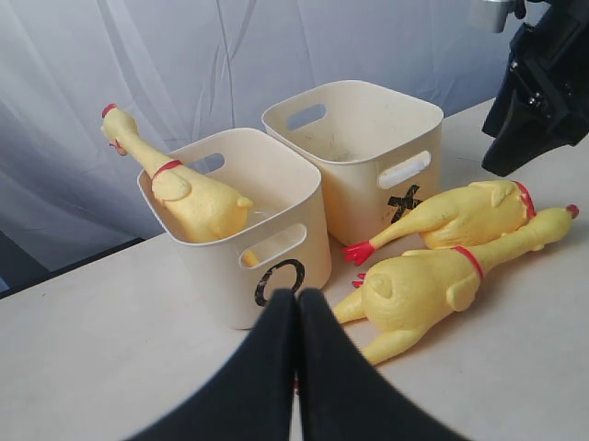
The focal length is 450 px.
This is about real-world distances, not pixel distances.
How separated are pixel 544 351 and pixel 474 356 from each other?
6.3cm

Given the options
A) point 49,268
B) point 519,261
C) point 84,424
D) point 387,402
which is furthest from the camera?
point 49,268

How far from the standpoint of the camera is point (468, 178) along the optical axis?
2.234 ft

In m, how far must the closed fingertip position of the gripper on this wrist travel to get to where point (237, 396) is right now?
0.051

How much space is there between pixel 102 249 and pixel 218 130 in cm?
42.2

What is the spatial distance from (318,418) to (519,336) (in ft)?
1.503

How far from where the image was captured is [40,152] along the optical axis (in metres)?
0.785

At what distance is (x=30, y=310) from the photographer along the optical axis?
0.648 m

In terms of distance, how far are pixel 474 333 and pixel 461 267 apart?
2.75 inches

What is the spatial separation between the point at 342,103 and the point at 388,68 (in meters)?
0.229

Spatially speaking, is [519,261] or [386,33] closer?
[519,261]

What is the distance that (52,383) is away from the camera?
0.532 m

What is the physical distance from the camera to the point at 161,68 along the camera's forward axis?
0.760 m

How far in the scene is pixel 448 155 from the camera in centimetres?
74.4

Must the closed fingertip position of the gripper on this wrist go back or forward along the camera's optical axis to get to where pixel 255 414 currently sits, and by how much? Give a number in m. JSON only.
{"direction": "back", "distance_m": 0.055}

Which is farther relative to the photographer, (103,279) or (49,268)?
(49,268)

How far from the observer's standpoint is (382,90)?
2.189 feet

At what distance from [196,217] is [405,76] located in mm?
587

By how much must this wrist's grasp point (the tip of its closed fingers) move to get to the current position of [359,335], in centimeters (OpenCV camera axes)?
(7.0, 11.5, 37.4)

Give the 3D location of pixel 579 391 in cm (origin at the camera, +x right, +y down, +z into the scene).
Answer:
(24.8, 16.7, 39.7)

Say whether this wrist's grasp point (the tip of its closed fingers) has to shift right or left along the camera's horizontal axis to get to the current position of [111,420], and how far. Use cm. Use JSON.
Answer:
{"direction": "left", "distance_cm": 19.0}

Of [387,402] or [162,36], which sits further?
[162,36]

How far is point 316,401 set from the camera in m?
0.071

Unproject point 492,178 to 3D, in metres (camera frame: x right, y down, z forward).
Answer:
(0.292, -0.032, 0.669)

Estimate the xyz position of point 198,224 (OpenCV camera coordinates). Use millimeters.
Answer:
(-111, 29, 530)

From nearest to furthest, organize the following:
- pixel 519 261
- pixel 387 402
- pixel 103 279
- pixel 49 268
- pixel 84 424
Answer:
pixel 387 402
pixel 84 424
pixel 519 261
pixel 103 279
pixel 49 268

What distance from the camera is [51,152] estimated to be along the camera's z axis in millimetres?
787
